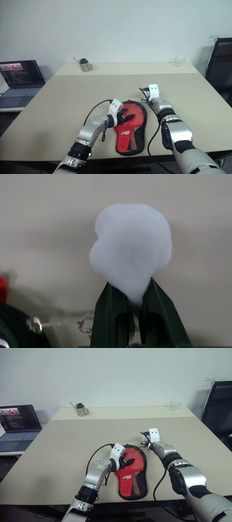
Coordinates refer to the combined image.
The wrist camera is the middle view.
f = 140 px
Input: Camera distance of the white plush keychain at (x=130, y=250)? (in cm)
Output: 6.6 cm
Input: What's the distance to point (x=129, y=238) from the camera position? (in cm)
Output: 6.7 cm
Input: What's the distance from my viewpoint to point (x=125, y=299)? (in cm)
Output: 6.1 cm
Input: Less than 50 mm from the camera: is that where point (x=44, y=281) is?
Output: no
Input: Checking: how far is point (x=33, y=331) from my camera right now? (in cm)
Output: 10.3 cm
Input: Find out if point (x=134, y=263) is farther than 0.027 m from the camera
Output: yes
